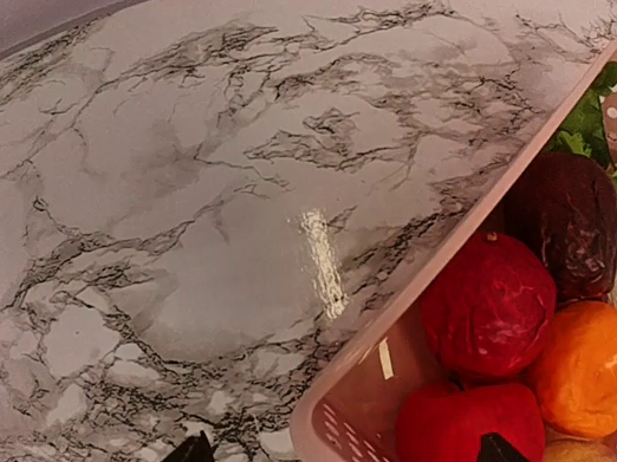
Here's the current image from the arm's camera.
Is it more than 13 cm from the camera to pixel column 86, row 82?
yes
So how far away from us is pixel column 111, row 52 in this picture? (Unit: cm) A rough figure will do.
Estimated at 26 cm.
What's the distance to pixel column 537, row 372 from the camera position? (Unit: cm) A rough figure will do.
About 17 cm.
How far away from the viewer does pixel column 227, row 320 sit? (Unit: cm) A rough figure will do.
Roughly 22 cm.
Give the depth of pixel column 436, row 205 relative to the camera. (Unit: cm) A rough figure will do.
24 cm.
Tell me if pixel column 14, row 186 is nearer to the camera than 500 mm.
yes
